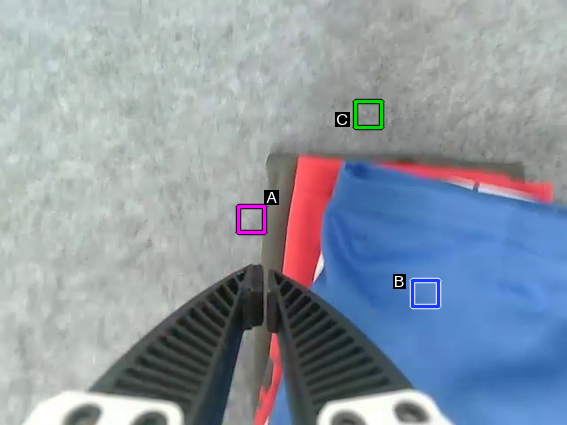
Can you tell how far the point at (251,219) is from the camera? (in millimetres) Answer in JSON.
{"value_mm": 245}
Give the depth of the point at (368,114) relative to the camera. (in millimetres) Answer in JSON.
{"value_mm": 248}
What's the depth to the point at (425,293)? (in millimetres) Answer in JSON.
{"value_mm": 191}
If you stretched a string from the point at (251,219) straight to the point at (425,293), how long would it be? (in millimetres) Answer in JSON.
{"value_mm": 110}
